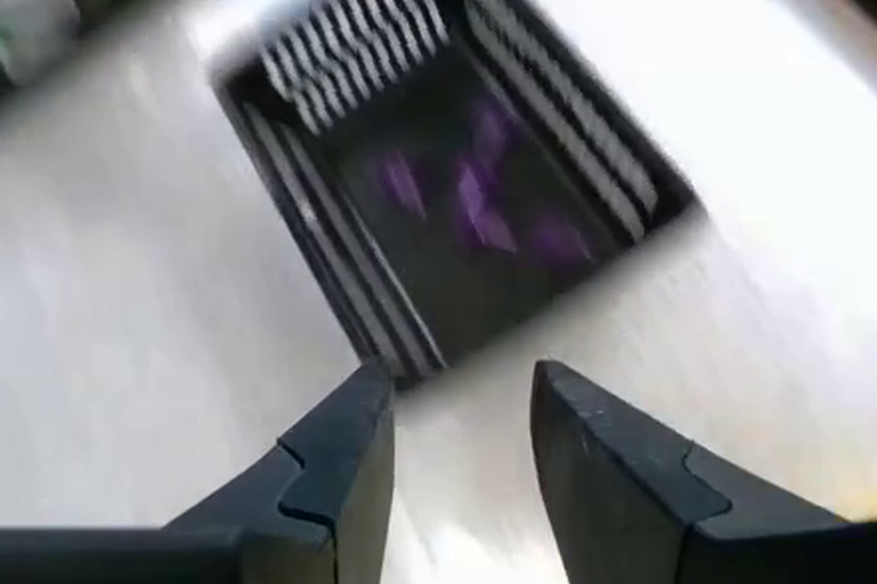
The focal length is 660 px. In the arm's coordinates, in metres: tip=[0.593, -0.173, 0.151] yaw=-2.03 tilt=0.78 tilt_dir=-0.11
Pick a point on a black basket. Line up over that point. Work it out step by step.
Black basket: at (467, 174)
Going straight down, the gripper lands at: (570, 471)
Gap right in the picture ~ -0.031 m
Gap up in the picture ~ 0.116 m
Picture right, in the arm's axes = (cos(yaw), sin(yaw)) = (cos(-2.03), sin(-2.03)) = (-0.443, -0.896)
Picture up, in the arm's axes = (-sin(yaw), cos(yaw)) = (0.896, -0.443)
Move = gap right * picture right + gap up * picture up = -0.031 * (-0.443, -0.896) + 0.116 * (0.896, -0.443) = (0.118, -0.024) m
Target = tip + move = (0.593, -0.173) + (0.118, -0.024) = (0.711, -0.197) m
Length of the move = sqrt(0.118**2 + (-0.024)**2) = 0.120 m
Lined up already (within 0.02 m)? 0.120 >= 0.02, so no
